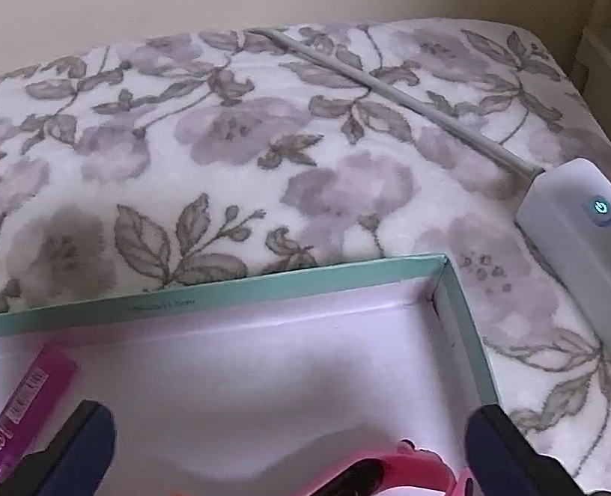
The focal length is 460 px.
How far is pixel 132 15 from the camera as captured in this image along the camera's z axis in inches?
13.01

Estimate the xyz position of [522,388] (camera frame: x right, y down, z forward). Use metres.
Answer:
(0.092, 0.058, 0.172)

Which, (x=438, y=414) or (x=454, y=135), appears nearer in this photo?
(x=438, y=414)

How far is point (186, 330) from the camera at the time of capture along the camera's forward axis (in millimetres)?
185

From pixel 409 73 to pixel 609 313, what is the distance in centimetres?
20.1

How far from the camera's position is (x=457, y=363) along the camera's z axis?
17.1cm

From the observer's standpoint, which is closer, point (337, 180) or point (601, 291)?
point (601, 291)

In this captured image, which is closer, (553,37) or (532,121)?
(532,121)

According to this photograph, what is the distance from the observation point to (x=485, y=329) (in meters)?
0.188

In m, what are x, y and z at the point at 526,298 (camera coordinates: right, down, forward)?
(0.103, 0.022, 0.196)

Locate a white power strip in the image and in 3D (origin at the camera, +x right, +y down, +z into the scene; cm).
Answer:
(600, 257), at (13.3, 0.2, 17.7)

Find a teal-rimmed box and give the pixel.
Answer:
(196, 283)

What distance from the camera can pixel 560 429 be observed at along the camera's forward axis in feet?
0.528

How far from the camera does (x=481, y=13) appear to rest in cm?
35.7

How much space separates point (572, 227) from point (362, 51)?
19.8 cm

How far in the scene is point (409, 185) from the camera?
0.235m

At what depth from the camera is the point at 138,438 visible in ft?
0.529

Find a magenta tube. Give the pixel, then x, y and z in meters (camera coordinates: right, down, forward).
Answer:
(22, 414), at (-0.116, 0.067, 0.155)

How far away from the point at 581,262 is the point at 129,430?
0.209 meters

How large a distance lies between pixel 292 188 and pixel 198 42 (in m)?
0.171
